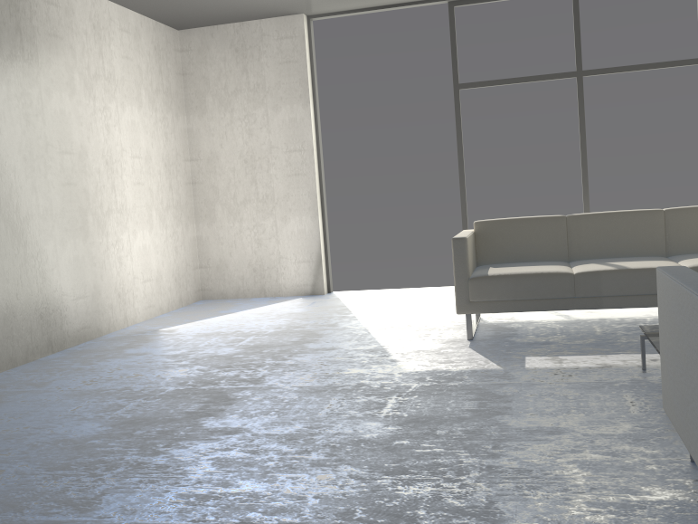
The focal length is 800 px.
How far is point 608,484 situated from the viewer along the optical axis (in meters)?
2.31

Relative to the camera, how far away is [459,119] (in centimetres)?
699

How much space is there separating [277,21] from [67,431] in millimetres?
4782

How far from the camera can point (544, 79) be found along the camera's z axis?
6806 millimetres

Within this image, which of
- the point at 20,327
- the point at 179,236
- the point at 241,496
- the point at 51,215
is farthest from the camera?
the point at 179,236

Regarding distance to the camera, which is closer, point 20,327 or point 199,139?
point 20,327

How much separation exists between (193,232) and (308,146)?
135 cm

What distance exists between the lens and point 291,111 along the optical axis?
7.14 metres

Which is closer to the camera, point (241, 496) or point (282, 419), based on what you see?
point (241, 496)

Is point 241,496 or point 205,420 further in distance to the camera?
point 205,420

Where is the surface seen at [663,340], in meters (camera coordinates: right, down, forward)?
(0.92, 0.23, 2.38)

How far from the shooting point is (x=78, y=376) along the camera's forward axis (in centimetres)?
438

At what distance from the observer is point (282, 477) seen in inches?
101

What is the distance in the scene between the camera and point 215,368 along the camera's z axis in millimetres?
4317

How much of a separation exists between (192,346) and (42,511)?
268 cm

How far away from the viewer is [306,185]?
718 cm

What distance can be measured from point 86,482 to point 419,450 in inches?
43.7

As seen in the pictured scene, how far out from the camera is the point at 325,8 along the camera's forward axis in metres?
6.92

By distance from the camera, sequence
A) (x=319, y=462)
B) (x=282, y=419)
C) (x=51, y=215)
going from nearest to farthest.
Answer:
(x=319, y=462), (x=282, y=419), (x=51, y=215)

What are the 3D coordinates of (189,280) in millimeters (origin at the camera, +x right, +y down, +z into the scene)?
(-1453, 164, 7264)

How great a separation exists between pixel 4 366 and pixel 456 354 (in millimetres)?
2624

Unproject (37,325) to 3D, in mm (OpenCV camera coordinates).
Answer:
(-1960, 398, 5002)

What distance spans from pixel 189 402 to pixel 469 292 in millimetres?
1760
